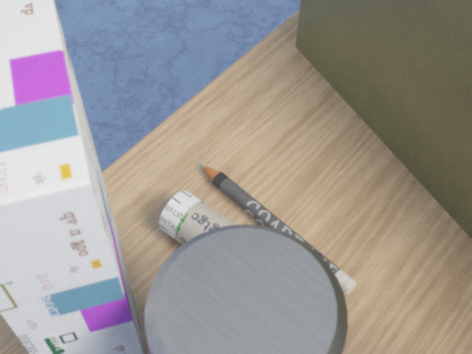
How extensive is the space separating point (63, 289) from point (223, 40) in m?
1.29

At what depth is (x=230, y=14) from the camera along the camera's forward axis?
4.897 ft

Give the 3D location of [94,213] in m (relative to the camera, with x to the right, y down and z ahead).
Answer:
(-0.039, 0.010, 0.170)

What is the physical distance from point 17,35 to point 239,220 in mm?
195

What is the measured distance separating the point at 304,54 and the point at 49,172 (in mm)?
310

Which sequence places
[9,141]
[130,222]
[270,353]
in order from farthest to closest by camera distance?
1. [130,222]
2. [270,353]
3. [9,141]

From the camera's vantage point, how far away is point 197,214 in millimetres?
331

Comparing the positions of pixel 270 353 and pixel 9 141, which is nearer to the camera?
pixel 9 141

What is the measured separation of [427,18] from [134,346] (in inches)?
8.38

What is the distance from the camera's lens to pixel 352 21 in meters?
0.37

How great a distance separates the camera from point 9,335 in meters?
0.32

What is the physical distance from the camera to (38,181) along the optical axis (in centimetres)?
15.9

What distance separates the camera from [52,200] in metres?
0.16

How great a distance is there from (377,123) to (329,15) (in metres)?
0.08

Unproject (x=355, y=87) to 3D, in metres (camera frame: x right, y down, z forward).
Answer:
(0.078, -0.058, 0.399)

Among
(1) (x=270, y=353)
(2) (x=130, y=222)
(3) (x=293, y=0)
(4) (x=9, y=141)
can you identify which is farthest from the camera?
(3) (x=293, y=0)

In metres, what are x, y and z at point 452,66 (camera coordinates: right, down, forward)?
(0.109, -0.056, 0.310)

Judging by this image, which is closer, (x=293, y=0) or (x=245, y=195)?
(x=245, y=195)

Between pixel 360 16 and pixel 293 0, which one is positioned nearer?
pixel 360 16

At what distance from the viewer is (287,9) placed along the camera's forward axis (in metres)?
1.50

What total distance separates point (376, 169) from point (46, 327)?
0.24 meters

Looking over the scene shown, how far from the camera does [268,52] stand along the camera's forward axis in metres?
0.45

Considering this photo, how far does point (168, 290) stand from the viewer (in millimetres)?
200
